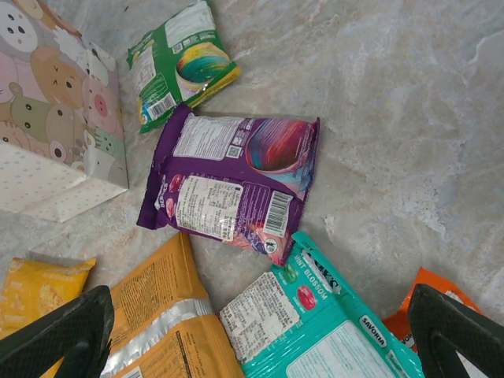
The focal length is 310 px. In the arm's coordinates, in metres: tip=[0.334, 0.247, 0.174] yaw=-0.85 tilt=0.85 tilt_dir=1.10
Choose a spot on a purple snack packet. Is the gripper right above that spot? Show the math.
Purple snack packet: pixel (232, 185)
Where the gripper would land: (337, 295)
Error right in the image ≈ -0.077 m
Error up in the image ≈ 0.088 m
Image right, in the arm's axes = (cos(yaw), sin(yaw)) = (cos(-0.85), sin(-0.85)) = (0.660, -0.751)
Image up, in the arm's axes = (-sin(yaw), cos(yaw)) = (0.751, 0.660)
Move = error right * image right + error up * image up = -0.077 * (0.660, -0.751) + 0.088 * (0.751, 0.660) = (0.015, 0.116) m
Target = tip + move = (0.334, 0.247) + (0.015, 0.116) = (0.349, 0.363) m
Length of the move = sqrt(0.015^2 + 0.116^2) = 0.117 m
Lined up (within 0.02 m)? 0.117 >= 0.02, so no
